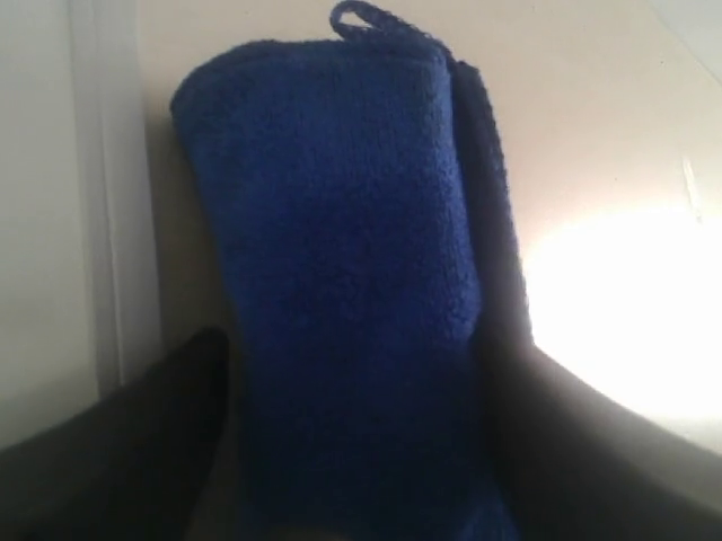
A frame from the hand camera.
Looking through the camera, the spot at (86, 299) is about 117 mm away.
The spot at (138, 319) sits 124 mm from the camera.
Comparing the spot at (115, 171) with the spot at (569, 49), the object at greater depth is the spot at (569, 49).
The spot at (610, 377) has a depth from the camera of 305 mm.
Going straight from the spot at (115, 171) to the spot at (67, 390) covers 48 mm.
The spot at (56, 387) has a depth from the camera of 110 mm.
